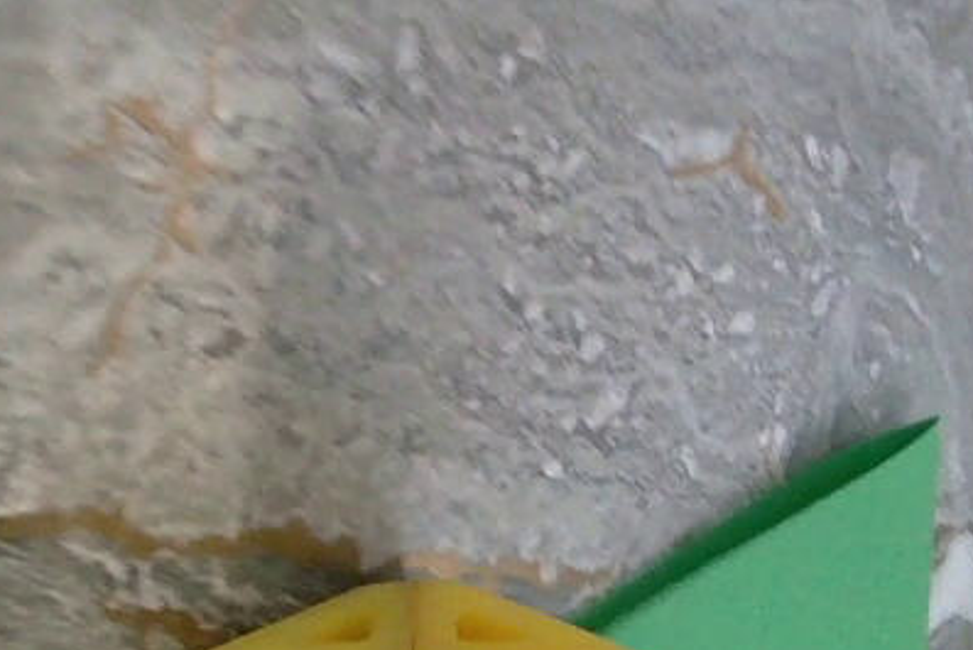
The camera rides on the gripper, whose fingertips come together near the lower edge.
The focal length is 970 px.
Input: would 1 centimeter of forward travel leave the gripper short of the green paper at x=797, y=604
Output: yes
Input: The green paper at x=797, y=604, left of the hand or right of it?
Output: right
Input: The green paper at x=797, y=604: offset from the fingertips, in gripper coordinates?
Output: 5.3 cm right, 2.3 cm down, 2.8 cm forward
